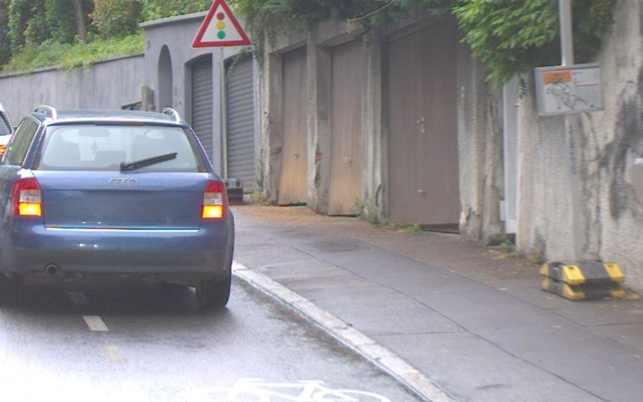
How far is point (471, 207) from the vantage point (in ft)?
77.6

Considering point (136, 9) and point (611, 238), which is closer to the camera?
point (611, 238)

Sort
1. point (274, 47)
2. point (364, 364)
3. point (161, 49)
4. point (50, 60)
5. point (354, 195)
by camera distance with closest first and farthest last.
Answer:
point (364, 364) → point (354, 195) → point (274, 47) → point (161, 49) → point (50, 60)

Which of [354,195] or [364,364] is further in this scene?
[354,195]

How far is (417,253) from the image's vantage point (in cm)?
2203

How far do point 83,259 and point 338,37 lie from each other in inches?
542

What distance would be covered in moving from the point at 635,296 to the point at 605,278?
244 millimetres

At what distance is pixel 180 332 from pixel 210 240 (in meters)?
0.86

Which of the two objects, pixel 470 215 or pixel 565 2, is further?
pixel 470 215

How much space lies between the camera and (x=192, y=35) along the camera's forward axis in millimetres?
39834

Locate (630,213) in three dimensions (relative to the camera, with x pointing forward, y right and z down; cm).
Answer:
(1805, 228, 9)

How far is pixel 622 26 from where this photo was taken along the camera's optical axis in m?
18.0

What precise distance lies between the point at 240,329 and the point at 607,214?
140 inches

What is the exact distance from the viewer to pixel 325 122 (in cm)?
3146

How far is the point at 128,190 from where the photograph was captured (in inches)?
652

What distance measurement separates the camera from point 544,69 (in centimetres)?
1988

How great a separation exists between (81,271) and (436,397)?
14.6ft

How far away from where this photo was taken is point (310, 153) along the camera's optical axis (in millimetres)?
32326

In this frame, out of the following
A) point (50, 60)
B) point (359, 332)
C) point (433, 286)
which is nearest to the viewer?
point (359, 332)

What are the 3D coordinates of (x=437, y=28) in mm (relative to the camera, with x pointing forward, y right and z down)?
(25250, 1202, -1785)

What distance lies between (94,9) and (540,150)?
33.8m

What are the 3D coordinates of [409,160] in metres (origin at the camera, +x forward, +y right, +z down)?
(26.64, 0.96, -0.44)

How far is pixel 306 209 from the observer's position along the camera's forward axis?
3019cm
